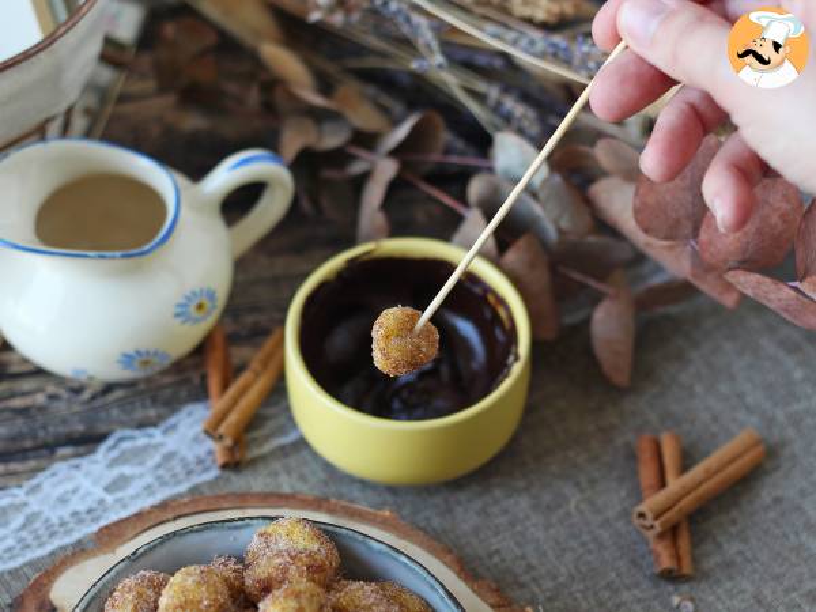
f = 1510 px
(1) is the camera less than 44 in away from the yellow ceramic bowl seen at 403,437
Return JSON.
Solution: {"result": true}
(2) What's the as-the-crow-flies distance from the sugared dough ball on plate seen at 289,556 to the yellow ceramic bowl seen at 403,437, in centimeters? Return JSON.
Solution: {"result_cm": 7.4}
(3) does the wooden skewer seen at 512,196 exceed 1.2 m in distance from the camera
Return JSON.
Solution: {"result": false}
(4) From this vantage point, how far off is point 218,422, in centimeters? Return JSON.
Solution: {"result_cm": 60.3}
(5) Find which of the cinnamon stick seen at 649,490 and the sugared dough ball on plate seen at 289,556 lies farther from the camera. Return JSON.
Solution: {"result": "cinnamon stick"}
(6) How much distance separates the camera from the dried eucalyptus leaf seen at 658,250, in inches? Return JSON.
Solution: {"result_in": 23.5}
